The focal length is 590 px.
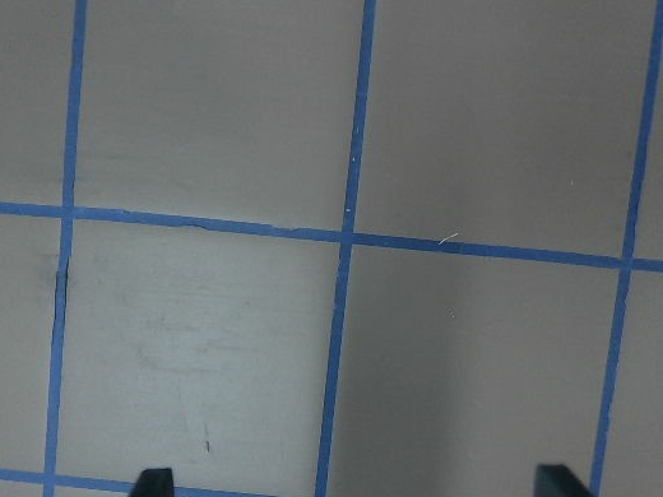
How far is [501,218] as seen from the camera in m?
0.510

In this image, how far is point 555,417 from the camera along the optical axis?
1.701ft

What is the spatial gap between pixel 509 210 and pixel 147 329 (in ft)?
1.072

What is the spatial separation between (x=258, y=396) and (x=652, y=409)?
34.4 cm

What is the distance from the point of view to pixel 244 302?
1.657 ft

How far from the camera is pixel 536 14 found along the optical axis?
503mm

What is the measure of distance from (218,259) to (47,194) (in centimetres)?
15.6

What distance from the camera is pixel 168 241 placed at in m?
0.500

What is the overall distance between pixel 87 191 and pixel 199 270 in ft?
0.382

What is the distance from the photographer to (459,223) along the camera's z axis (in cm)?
50.9

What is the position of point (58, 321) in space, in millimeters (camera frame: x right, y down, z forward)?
(-237, 63, 500)

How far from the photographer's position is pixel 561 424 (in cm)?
51.9

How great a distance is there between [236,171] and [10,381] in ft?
0.885

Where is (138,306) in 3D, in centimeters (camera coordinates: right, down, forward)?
(-16.7, 5.0, 50.2)

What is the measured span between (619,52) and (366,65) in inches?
8.32

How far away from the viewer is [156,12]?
19.37 inches

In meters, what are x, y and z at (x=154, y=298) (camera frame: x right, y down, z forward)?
(-0.152, 0.043, 0.502)

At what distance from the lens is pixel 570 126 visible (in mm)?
508
